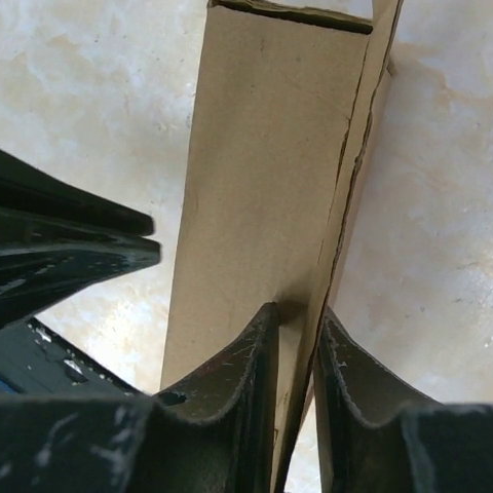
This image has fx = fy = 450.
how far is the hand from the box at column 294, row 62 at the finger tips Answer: 7.7 cm
